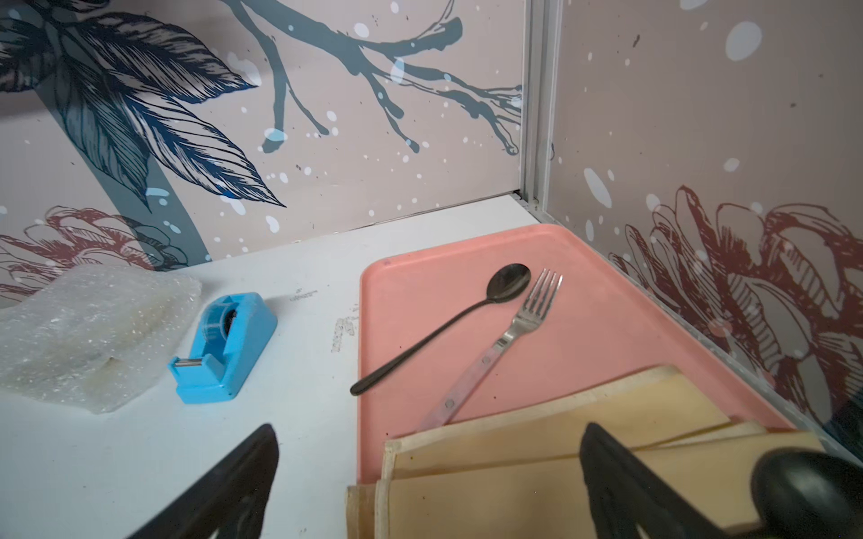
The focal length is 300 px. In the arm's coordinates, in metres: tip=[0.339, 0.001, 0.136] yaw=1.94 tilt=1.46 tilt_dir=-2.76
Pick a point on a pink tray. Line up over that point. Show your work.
Pink tray: pixel (606, 298)
Going straight down, the gripper lands: below the image
Gap right in the image ≈ 0.165 m
Gap up in the image ≈ 0.185 m
Image right, in the arm's axes = (cos(yaw), sin(yaw)) = (cos(1.94), sin(1.94)) = (-0.361, 0.933)
Image up, in the arm's axes = (-sin(yaw), cos(yaw)) = (-0.933, -0.361)
Move = gap right · image right + gap up · image up = 0.165 · (-0.361, 0.933) + 0.185 · (-0.933, -0.361) = (-0.232, 0.087) m
Goal = tip + move = (0.339, 0.001) + (-0.232, 0.087) = (0.107, 0.088) m
Length of the move = √((-0.232)² + 0.087²) = 0.248 m
Already lined up (within 0.02 m)? 0.248 ≥ 0.02, so no
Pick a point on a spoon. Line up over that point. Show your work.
Spoon: pixel (507, 282)
Going straight down, the gripper lands: below the image
Gap right in the image ≈ 0.074 m
Gap up in the image ≈ 0.213 m
Image right, in the arm's axes = (cos(yaw), sin(yaw)) = (cos(1.94), sin(1.94)) = (-0.361, 0.933)
Image up, in the arm's axes = (-sin(yaw), cos(yaw)) = (-0.933, -0.361)
Move = gap right · image right + gap up · image up = 0.074 · (-0.361, 0.933) + 0.213 · (-0.933, -0.361) = (-0.225, -0.008) m
Goal = tip + move = (0.339, 0.001) + (-0.225, -0.008) = (0.114, -0.007) m
Length of the move = √((-0.225)² + (-0.008)²) = 0.225 m
Already lined up (within 0.02 m)? 0.225 ≥ 0.02, so no
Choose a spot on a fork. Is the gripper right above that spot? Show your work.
Fork: pixel (531, 312)
Going straight down, the gripper lands: below the image
Gap right in the image ≈ 0.088 m
Gap up in the image ≈ 0.173 m
Image right, in the arm's axes = (cos(yaw), sin(yaw)) = (cos(1.94), sin(1.94)) = (-0.361, 0.933)
Image up, in the arm's axes = (-sin(yaw), cos(yaw)) = (-0.933, -0.361)
Move = gap right · image right + gap up · image up = 0.088 · (-0.361, 0.933) + 0.173 · (-0.933, -0.361) = (-0.193, 0.020) m
Goal = tip + move = (0.339, 0.001) + (-0.193, 0.020) = (0.146, 0.021) m
Length of the move = √((-0.193)² + 0.020²) = 0.194 m
Lined up (within 0.02 m)? 0.194 ≥ 0.02, so no
